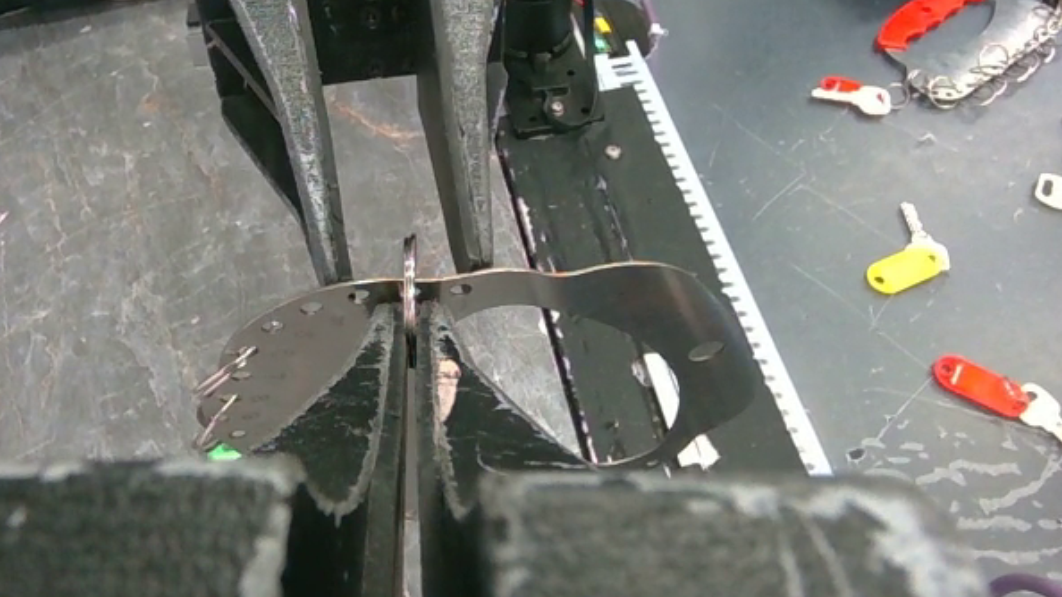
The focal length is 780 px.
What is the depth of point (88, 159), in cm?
59.7
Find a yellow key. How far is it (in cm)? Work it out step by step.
Location: (918, 263)
Endpoints: (871, 285), (943, 252)
Apparent size = √((943 - 871)² + (285 - 252)²) = 79 px
True size ≈ 5.1 cm
Depth = focal length · true size / apparent size = 780 · 5.1 / 79 = 50.4 cm
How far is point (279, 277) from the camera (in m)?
0.53
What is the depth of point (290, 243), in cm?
54.0
